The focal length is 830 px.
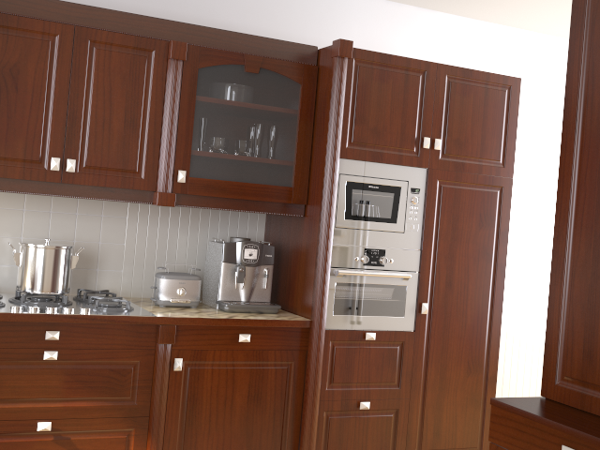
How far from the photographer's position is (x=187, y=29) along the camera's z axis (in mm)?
3475

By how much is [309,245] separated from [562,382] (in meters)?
1.54

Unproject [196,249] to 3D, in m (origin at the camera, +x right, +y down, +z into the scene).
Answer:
(-0.50, 0.12, 4.01)

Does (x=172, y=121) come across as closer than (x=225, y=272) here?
Yes

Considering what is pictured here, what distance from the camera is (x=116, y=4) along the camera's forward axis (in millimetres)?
3778

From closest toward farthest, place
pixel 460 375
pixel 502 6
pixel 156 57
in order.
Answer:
pixel 156 57 < pixel 460 375 < pixel 502 6

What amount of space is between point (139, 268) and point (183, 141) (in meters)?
0.74

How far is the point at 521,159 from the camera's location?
486 centimetres

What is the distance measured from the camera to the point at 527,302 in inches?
194

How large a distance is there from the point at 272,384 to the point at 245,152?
101 cm

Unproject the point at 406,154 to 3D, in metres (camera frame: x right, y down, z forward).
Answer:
(0.49, -0.33, 3.83)

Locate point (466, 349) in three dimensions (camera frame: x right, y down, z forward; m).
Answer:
(0.80, 0.60, 4.03)

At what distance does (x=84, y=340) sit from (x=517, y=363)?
272cm

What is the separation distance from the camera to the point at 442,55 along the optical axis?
458 centimetres

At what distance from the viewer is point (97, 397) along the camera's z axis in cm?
325

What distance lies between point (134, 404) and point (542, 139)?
2.90 m

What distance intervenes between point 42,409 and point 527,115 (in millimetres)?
3166

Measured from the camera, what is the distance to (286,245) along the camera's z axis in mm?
3920

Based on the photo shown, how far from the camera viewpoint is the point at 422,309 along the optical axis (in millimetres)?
3884

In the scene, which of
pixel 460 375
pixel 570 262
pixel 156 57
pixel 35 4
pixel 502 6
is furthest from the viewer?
pixel 502 6

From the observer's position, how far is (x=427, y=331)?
393 cm

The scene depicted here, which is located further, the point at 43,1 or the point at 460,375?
the point at 460,375

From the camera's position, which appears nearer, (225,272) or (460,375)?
(225,272)
